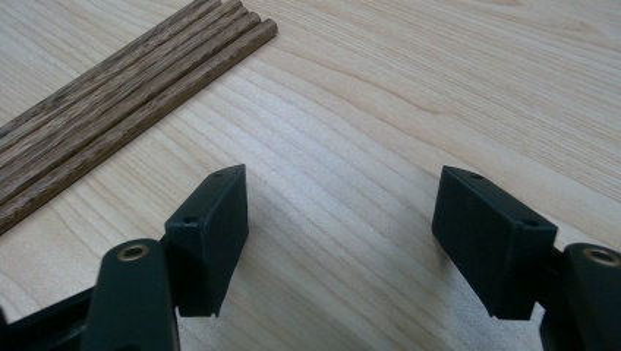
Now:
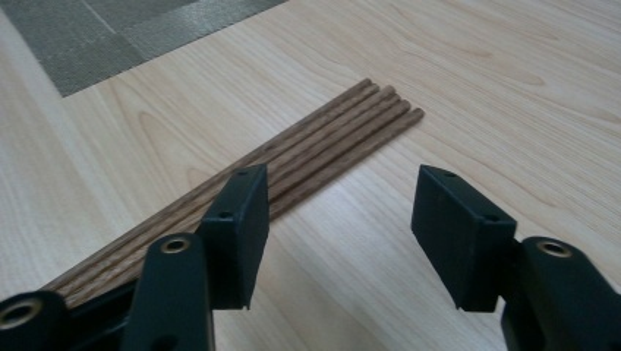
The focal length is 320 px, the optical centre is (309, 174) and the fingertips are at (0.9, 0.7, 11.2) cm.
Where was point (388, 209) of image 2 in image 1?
[224, 153]
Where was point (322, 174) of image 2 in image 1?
[129, 121]
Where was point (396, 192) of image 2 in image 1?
[236, 129]
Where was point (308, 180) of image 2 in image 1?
[108, 132]
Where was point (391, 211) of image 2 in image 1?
[228, 154]
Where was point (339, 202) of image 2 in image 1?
[155, 154]
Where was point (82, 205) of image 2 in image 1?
out of view
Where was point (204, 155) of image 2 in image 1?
out of view
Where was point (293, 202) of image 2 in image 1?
[84, 164]
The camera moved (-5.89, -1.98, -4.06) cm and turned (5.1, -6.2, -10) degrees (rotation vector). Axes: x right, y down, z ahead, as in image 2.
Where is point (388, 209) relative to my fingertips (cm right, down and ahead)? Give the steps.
Same point in image 1: (224, 153)
Lens distortion: small
Without the rotation = (224, 153) rotated by (-5.1, 6.2, 10) degrees = (263, 170)
Parallax in x = 263 − 388 = -125 px
Pixels from centre = 263 − 309 = -46 px
Depth = (focal length × move right − pixels from centre × move ahead) / parallax = (320 × (-5.89) − (-46) × (-4.06)) / (-125) = (-1884.8 − 186.76) / (-125) = -2071.56 / (-125) = 16.6 cm
Right of the camera = (x − centre x) × depth / focal length = (388 − 309) × 16.6 / 320 = 4.1 cm
Down from the camera = (y − centre y) × depth / focal length = (209 − 174) × 16.6 / 320 = 1.8 cm
Offset = (right, down, depth) − fingertips = (4.1, 1.8, 16.6) − (0.9, 0.7, 11.2) = (3.2, 1.1, 5.4) cm
Between the fingers? no
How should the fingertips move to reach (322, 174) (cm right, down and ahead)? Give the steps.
Same point in image 1: (129, 121)
Lens distortion: small
Without the rotation = (129, 121) rotated by (-5.1, 6.2, 10) degrees = (183, 126)
Parallax in x = 183 − 322 = -139 px
Pixels from centre = 183 − 309 = -126 px
Depth = (focal length × move right − pixels from centre × move ahead) / parallax = (320 × (-5.89) − (-126) × (-4.06)) / (-139) = (-1884.8 − 511.56) / (-139) = -2396.36 / (-139) = 17.2 cm
Right of the camera = (x − centre x) × depth / focal length = (322 − 309) × 17.2 / 320 = 0.7 cm
Down from the camera = (y − centre y) × depth / focal length = (174 − 174) × 17.2 / 320 = 0.0 cm
Offset = (right, down, depth) − fingertips = (0.7, 0.0, 17.2) − (0.9, 0.7, 11.2) = (-0.2, -0.7, 6.0) cm
Between the fingers? no
